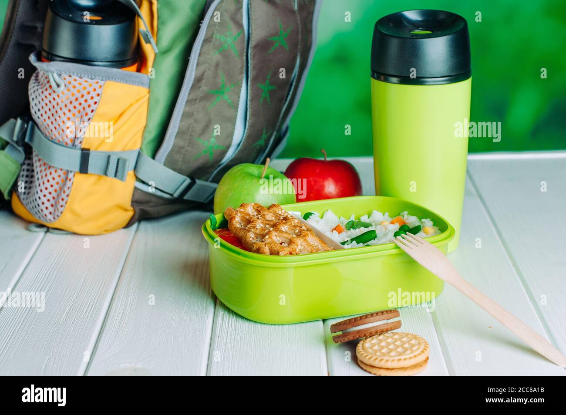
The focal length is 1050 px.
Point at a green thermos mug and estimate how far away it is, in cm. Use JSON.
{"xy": [422, 110], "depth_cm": 91.2}
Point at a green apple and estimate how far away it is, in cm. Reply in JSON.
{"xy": [252, 187], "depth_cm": 95.0}
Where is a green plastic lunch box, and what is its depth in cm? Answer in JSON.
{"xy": [324, 271], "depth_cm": 81.9}
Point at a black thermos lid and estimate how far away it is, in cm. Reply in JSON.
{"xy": [421, 47], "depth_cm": 88.8}
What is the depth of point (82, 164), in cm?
94.8
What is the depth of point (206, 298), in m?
0.88
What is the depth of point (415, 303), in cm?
86.7
